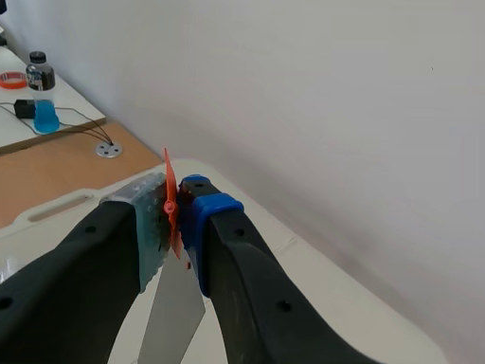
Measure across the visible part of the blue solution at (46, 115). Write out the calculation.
Real size ≈ 9.3 cm
Edges: (46, 100), (46, 133)
Size in the image = 133 - 100 = 33 px
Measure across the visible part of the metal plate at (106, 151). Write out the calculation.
Real size ≈ 7.4 cm
Edges: (96, 149), (122, 149)
Size in the image = 122 - 96 = 26 px
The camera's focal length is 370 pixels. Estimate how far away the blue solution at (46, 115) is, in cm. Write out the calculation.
Distance = focal length * real size / size in the image = 370 * 9.3 / 33 = 104.3 cm
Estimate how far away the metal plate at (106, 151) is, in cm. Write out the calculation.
Distance = focal length * real size / size in the image = 370 * 7.4 / 26 = 105.3 cm
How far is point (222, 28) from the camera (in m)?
0.739
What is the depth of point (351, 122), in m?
0.615
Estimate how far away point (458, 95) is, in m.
0.491
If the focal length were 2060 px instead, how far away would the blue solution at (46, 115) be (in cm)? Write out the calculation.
Distance = focal length * real size / size in the image = 2060 * 9.3 / 33 = 580.5 cm
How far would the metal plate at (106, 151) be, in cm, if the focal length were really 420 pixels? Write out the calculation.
Distance = focal length * real size / size in the image = 420 * 7.4 / 26 = 119.5 cm
